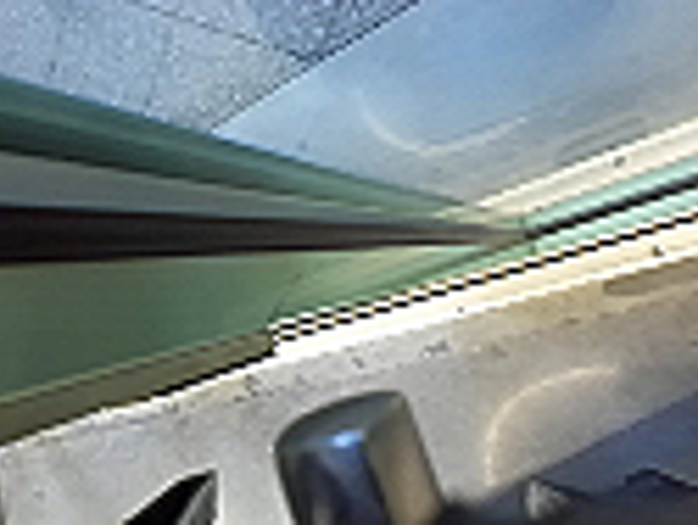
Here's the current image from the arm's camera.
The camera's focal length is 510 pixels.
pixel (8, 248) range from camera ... 12 centimeters
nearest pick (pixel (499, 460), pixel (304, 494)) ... Pixel (304, 494)
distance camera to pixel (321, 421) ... 12 centimeters
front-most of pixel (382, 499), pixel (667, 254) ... Pixel (382, 499)
